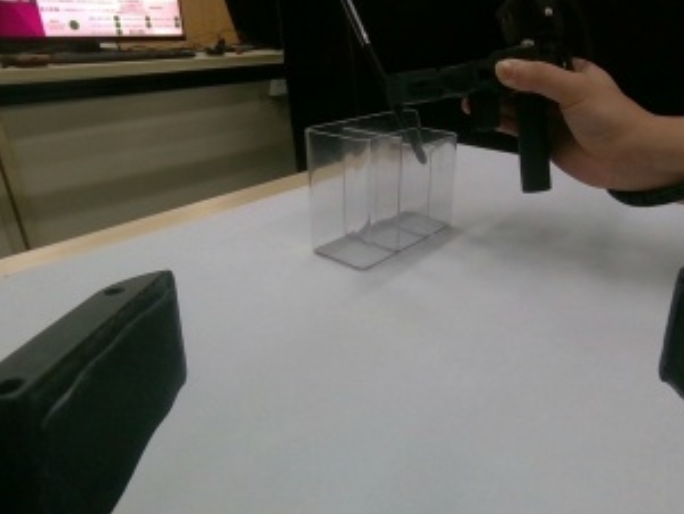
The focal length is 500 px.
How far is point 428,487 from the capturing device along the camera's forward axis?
0.204 meters

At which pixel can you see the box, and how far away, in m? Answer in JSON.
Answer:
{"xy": [380, 187], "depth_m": 0.365}

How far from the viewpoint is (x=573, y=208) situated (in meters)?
0.496

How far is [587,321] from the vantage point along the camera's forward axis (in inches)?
12.26

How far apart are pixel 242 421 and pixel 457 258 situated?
22.5 centimetres

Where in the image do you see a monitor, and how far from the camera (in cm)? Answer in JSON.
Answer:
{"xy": [78, 7], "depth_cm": 149.8}

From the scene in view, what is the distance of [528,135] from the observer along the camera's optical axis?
0.388 metres

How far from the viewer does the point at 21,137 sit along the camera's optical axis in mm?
1336

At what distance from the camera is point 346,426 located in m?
0.237

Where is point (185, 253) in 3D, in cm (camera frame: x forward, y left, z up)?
(41.2, 12.7, 0.3)

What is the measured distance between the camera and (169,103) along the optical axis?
1.623 meters

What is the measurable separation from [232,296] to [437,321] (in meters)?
0.142

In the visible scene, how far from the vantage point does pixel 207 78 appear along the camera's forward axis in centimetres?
145.9

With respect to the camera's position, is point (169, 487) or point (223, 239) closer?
point (169, 487)

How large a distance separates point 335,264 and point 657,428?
23.9cm

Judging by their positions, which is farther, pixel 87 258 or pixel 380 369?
pixel 87 258

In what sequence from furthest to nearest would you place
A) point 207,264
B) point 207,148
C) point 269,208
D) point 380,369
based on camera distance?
point 207,148 > point 269,208 > point 207,264 > point 380,369

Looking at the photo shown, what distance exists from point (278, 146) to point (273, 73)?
14.55 inches

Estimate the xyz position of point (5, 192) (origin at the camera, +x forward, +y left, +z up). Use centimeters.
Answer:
(134.3, 88.0, 17.0)
